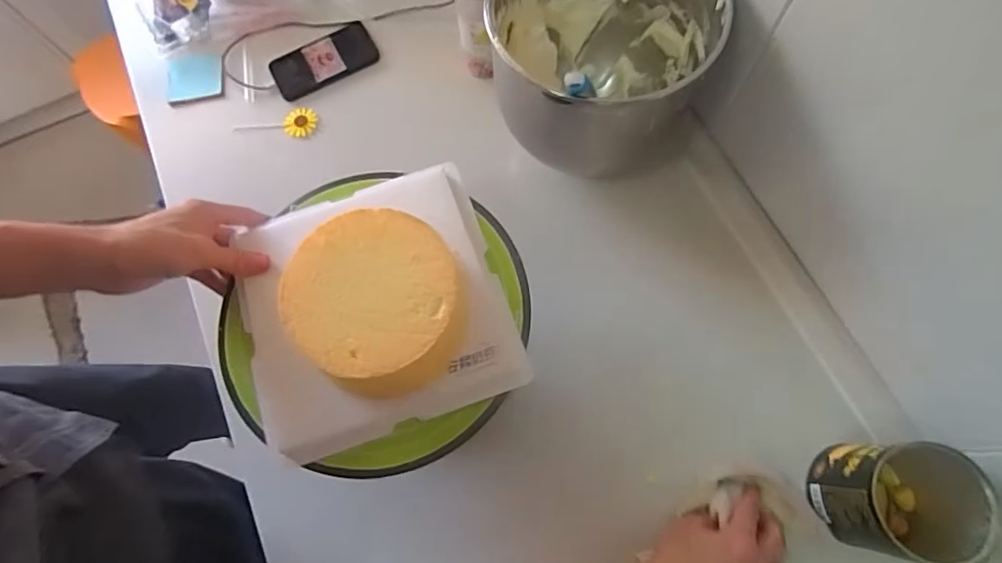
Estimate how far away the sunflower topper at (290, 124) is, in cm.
72.9
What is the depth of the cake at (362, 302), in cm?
44.8
